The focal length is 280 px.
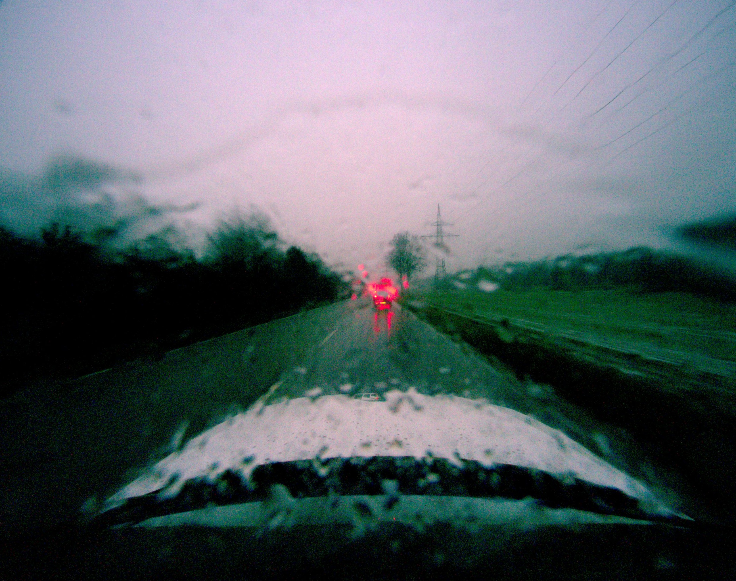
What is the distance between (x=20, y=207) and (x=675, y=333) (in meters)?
31.5

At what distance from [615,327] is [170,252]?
1224 inches

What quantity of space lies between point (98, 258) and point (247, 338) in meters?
7.43

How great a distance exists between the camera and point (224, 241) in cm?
2386

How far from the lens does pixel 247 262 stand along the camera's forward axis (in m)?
22.5

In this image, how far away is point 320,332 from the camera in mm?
10109

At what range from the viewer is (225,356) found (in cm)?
667

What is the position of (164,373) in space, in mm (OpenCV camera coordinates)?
(-4020, 1609, 5316)

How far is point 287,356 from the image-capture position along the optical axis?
6442mm

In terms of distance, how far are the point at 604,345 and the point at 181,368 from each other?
60.5 ft

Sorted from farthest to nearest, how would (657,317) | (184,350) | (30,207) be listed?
(657,317) → (30,207) → (184,350)

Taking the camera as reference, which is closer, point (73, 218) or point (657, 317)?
point (73, 218)

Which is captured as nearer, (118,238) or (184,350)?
(184,350)

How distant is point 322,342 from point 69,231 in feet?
32.4

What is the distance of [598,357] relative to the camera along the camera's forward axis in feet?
35.5

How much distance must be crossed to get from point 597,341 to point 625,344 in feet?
4.04

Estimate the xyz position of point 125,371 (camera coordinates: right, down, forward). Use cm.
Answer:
(-506, 168, 564)

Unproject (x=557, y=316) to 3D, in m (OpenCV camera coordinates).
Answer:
(18.76, 2.81, 27.98)

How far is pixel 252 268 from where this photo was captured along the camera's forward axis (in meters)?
24.1

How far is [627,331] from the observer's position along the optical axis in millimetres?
18323

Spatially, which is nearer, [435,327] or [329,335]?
[329,335]

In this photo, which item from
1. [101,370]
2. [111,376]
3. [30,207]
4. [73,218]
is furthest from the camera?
[73,218]

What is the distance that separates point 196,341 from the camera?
8.72 m
